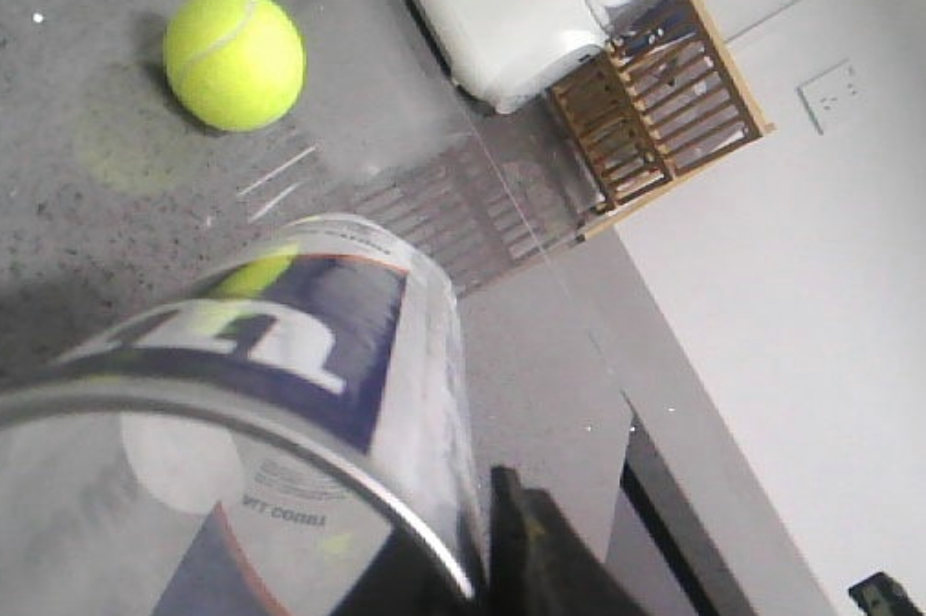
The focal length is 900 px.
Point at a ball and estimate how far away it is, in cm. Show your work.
Position in the image: (233, 48)
Edges: (186, 107), (282, 11)
Size in pixels = sqrt((282 - 186)^2 + (107 - 11)^2) = 136 px
True size ≈ 6.5 cm
Distance from the camera = focal length * true size / size in pixels = 900 * 6.5 / 136 = 43.0 cm
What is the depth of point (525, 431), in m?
0.674
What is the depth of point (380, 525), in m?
0.172
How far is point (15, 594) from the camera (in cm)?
14.0
